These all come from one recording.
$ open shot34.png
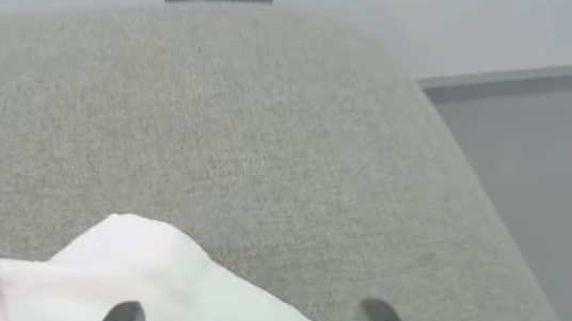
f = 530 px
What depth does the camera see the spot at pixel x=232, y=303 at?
16.8 cm
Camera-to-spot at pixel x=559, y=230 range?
73.7 cm
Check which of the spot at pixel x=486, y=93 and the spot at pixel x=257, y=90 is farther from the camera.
the spot at pixel x=486, y=93
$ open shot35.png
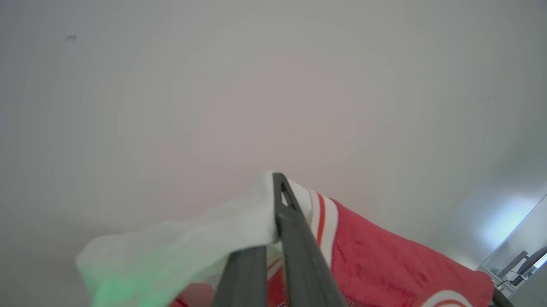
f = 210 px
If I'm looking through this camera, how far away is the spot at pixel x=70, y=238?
22.3 cm
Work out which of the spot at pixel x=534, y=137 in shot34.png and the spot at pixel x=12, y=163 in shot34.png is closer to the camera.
the spot at pixel x=12, y=163 in shot34.png
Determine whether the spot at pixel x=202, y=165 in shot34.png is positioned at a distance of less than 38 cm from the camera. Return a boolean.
true
